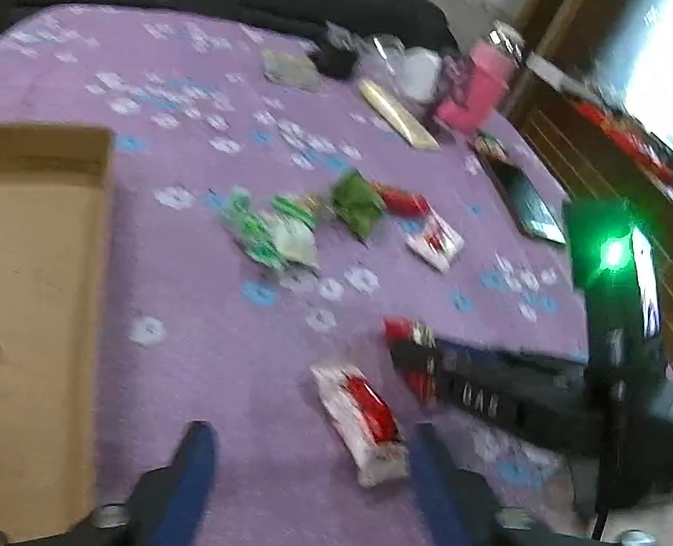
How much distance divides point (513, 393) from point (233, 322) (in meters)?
0.160

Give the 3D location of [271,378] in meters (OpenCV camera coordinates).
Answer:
(-0.035, 0.057, 0.231)

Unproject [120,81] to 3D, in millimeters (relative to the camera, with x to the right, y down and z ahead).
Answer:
(-235, -220, 415)

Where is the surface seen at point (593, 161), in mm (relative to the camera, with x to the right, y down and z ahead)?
(753, -342, 1106)

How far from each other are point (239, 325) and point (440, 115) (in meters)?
0.535

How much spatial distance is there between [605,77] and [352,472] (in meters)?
1.747

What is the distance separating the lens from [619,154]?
1.008 m

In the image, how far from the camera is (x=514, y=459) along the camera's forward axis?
0.249 meters

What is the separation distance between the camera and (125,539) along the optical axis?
65 millimetres

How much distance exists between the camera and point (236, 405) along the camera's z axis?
21.2 cm

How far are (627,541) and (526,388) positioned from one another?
10.0 cm

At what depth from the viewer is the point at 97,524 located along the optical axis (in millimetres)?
66

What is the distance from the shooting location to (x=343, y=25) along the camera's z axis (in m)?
1.433

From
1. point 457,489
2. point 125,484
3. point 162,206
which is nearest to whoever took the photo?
point 457,489

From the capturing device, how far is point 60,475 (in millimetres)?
145

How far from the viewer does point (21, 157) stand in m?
0.260

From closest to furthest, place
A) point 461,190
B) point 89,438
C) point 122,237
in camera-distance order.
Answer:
point 89,438, point 122,237, point 461,190

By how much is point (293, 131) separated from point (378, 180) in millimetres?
103

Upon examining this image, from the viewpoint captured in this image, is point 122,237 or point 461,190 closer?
point 122,237

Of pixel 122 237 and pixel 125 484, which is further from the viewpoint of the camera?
pixel 122 237

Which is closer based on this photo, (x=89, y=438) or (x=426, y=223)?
(x=89, y=438)

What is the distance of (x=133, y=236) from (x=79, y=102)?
0.690 feet

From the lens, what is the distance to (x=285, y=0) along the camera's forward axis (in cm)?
132.9
